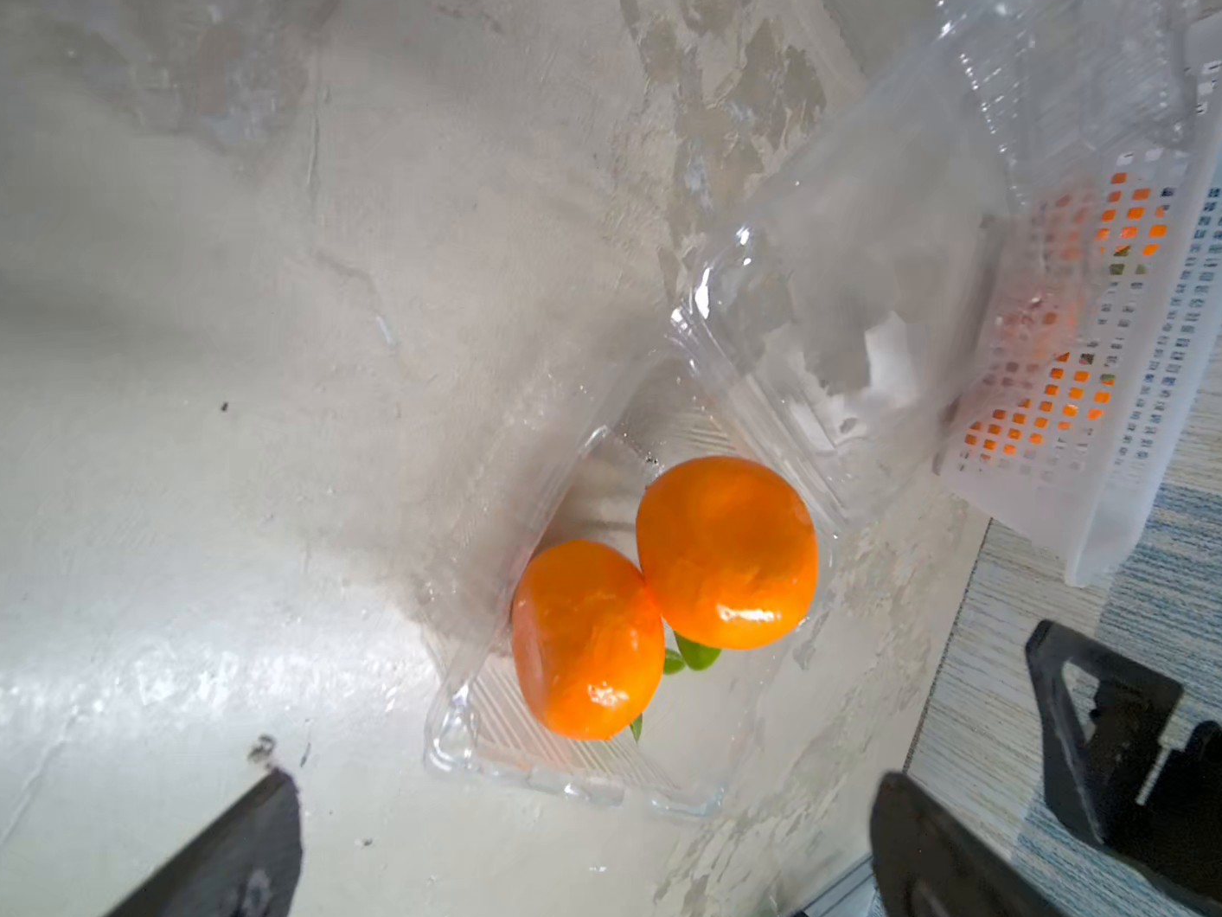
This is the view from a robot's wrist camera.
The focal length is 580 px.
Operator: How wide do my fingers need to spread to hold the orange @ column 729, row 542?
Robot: approximately 5.8 cm
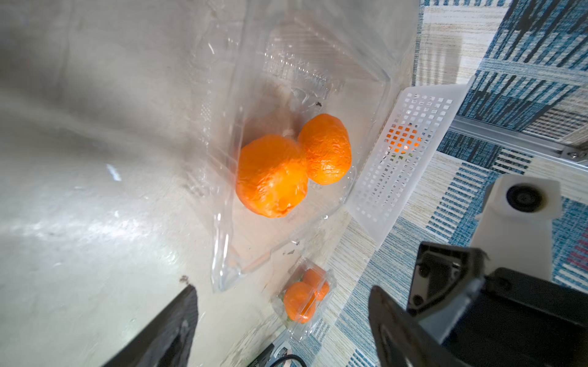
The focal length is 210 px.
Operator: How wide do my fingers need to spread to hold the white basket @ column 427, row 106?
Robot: approximately 10.9 cm
